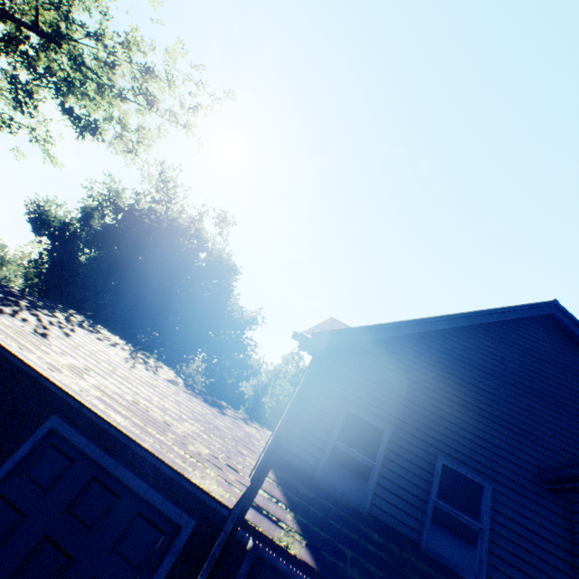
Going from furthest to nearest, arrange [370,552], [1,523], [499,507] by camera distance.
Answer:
[499,507] > [1,523] > [370,552]

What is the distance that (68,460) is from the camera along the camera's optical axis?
5312 millimetres

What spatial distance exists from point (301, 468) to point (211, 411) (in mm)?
4047

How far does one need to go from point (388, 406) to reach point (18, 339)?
7695mm

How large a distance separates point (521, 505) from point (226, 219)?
36.8 meters

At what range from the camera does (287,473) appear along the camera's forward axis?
5.23 meters

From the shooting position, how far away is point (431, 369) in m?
6.90

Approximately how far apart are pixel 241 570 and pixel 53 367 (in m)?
4.59

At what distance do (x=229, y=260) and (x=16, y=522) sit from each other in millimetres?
35187

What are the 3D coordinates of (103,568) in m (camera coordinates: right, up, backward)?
(-2.89, -4.34, -4.50)

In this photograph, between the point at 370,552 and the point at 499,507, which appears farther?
the point at 499,507

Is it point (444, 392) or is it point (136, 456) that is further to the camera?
point (444, 392)

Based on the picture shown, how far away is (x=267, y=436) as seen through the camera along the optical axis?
9398mm

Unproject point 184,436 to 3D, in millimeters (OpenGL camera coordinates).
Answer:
(-2015, -2811, -5535)

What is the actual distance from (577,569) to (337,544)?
14.1 feet

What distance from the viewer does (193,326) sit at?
137 feet

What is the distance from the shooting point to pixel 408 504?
5262 millimetres

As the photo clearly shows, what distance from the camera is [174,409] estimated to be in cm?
683

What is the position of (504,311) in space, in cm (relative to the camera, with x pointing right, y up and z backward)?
(560, -58, -755)

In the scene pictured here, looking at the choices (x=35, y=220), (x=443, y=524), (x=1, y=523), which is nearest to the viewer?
(x=1, y=523)

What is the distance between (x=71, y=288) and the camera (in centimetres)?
2919

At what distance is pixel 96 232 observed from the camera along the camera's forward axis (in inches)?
1126

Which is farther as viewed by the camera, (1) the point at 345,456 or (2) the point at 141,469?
(1) the point at 345,456
